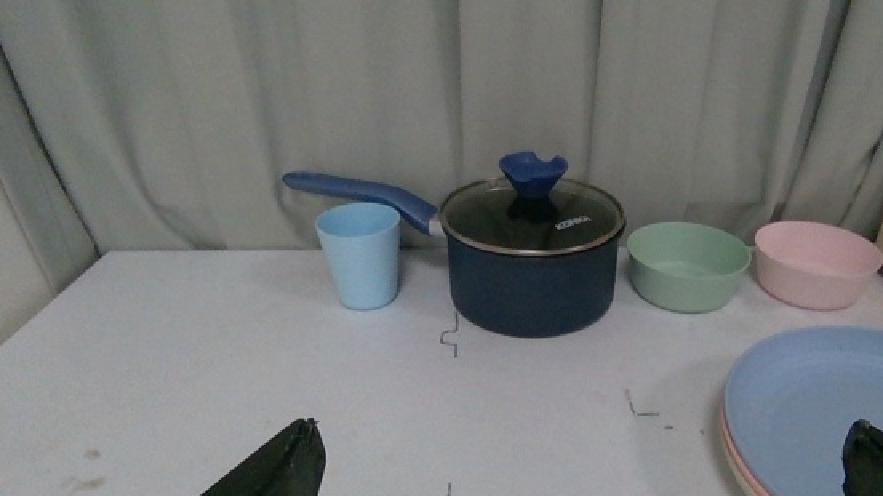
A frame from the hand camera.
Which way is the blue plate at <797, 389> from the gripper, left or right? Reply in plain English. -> Compared with the jaws, the blue plate at <797, 389> is off to the right.
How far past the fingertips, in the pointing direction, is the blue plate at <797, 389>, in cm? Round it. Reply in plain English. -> The approach-axis offset between the TCP and the blue plate at <797, 389> is 31 centimetres.
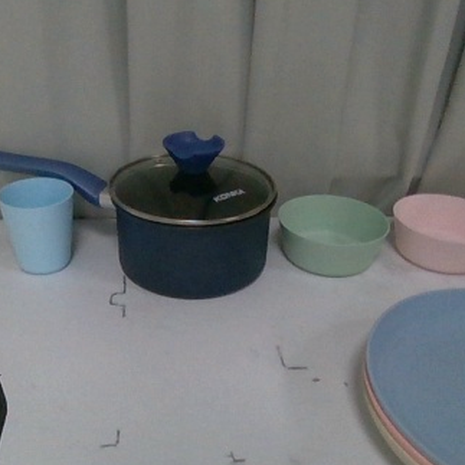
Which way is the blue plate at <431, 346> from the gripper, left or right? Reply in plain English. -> Compared with the jaws, the blue plate at <431, 346> is off to the right.
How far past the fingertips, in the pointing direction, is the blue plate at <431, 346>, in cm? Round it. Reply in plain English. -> The approach-axis offset between the TCP and the blue plate at <431, 346> is 31 centimetres.
